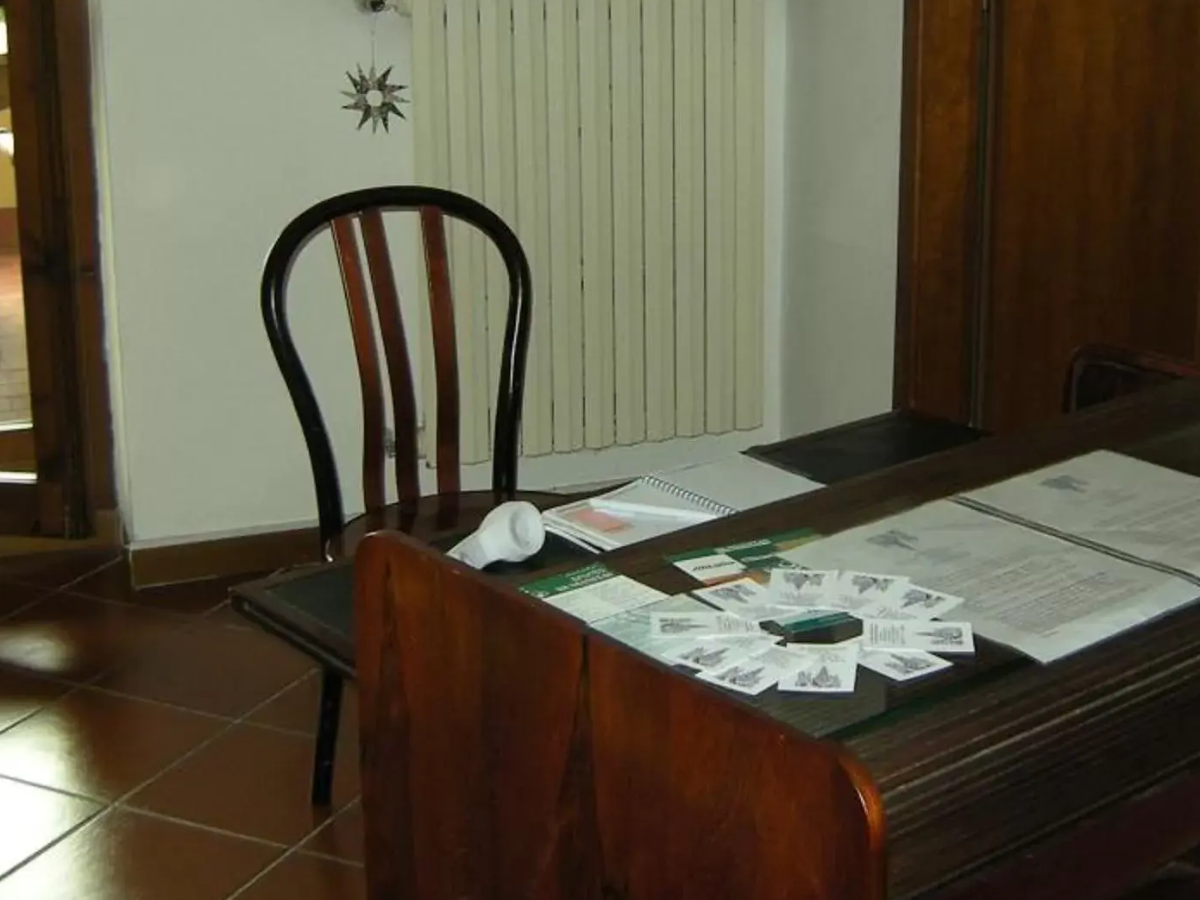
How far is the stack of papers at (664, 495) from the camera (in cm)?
238.5
